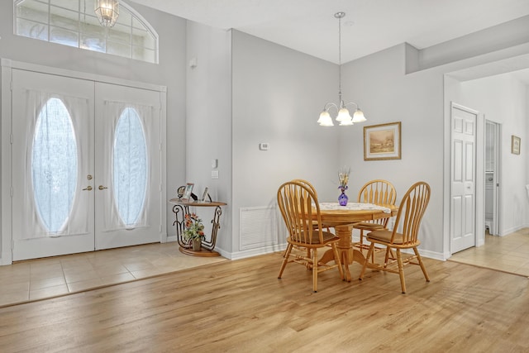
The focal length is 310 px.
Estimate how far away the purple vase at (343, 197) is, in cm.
345.9
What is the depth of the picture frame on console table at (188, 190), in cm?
439.8
